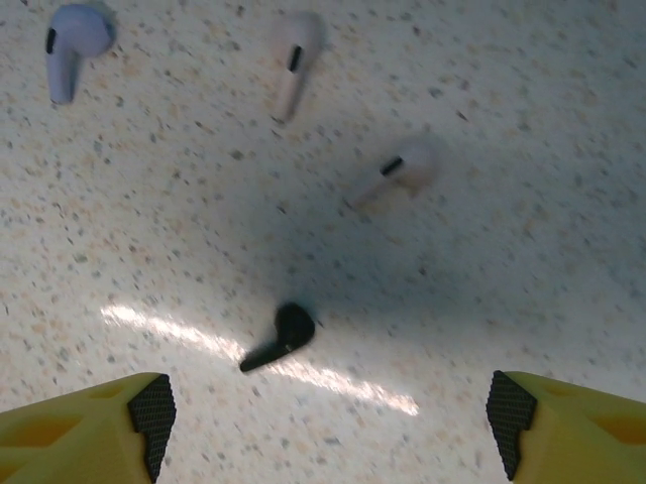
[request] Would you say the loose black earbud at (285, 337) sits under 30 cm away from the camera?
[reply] yes
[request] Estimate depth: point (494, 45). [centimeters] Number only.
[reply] 13.0
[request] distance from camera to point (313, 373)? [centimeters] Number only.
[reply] 14.5
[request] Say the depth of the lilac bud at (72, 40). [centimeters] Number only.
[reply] 12.8
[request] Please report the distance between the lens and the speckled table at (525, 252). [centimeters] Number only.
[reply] 13.6
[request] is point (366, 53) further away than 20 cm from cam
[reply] no
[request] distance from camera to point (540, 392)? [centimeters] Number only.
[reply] 7.6
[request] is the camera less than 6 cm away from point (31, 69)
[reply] no
